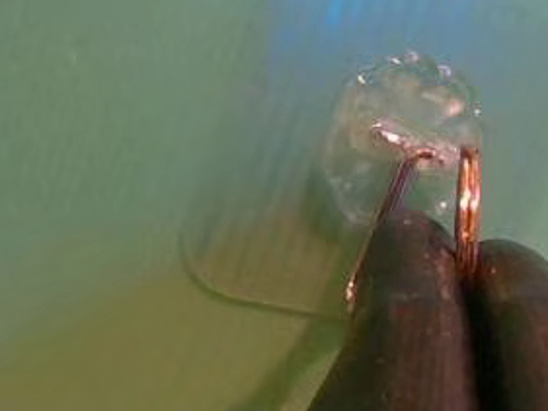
**Find the distance between the spot at (504, 100) and the camera. [centimeters]**
11.4 cm.

**For this image, determine the depth of the spot at (2, 189). [centimeters]**
9.5 cm.

**Guess how far the spot at (43, 41) is from the lens. [centimeters]**
9.1 cm.

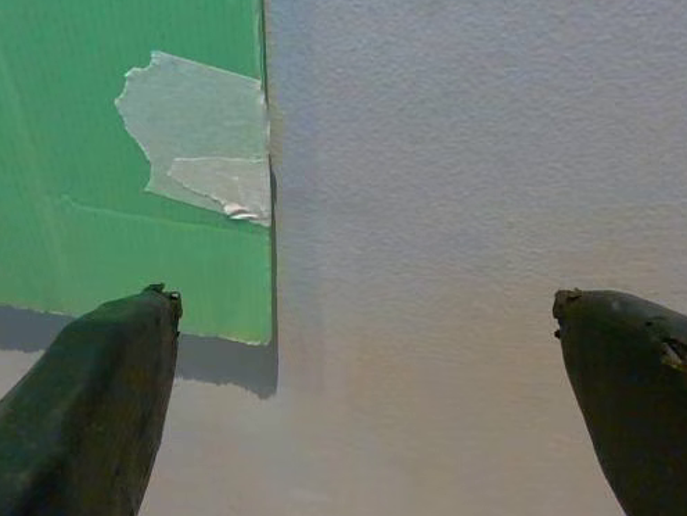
**Find the distance between the spot at (297, 218) and the camera. [centimeters]**
19.9 cm.

**For this image, determine the depth of the grey textured wall located at (507, 129). [centimeters]**
17.5 cm.

**Guess how far the spot at (38, 470) is from the lens. [centimeters]**
5.5 cm.

